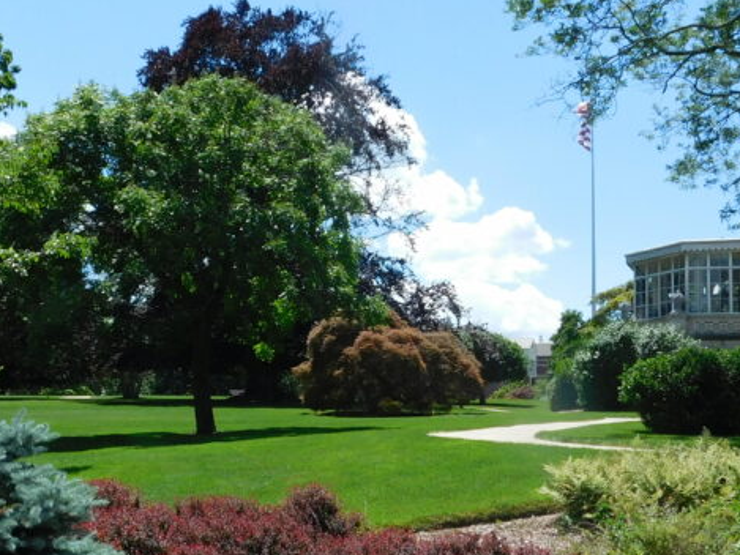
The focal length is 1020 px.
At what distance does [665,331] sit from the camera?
1085 inches

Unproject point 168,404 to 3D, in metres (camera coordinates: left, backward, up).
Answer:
(7.27, -36.55, -4.58)

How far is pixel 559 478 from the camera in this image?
9.20 meters

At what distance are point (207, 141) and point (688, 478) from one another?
13.2 metres

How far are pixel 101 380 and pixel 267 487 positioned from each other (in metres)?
36.4

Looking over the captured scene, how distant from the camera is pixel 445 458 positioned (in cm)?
1349

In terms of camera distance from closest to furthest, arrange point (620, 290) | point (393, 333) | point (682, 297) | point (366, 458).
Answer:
point (366, 458) → point (393, 333) → point (682, 297) → point (620, 290)

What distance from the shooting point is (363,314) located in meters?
22.1

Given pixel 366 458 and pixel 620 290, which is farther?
pixel 620 290

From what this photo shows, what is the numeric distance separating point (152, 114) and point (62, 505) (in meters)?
15.9

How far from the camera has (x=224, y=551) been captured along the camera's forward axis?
5.97 meters

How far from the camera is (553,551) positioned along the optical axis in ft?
23.3

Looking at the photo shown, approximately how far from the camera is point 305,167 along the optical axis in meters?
21.0

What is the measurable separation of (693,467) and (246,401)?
29.0 metres

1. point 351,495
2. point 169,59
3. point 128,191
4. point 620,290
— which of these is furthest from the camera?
point 620,290

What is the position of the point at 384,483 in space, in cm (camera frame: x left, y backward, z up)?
(-16, -1153, -234)

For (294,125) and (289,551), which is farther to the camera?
(294,125)

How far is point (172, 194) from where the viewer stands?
19039mm

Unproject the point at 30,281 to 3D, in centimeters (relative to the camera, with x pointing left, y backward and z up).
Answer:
(575, -1724, -7)

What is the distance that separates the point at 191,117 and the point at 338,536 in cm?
1442

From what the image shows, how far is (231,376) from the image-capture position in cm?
4063

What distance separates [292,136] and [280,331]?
13.6 feet

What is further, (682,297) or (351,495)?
(682,297)
